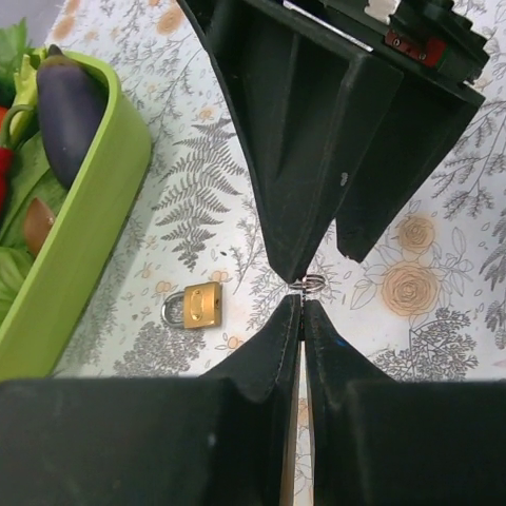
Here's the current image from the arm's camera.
Input: Do you know how wide the brass padlock located at x=194, y=308 is?
Output: Measured across, the brass padlock located at x=194, y=308 comes to 3.6 centimeters.
Input: Camera-to-brass padlock located at x=194, y=308 range?
Output: From the look of it, the brass padlock located at x=194, y=308 is 34.4 centimeters from the camera.
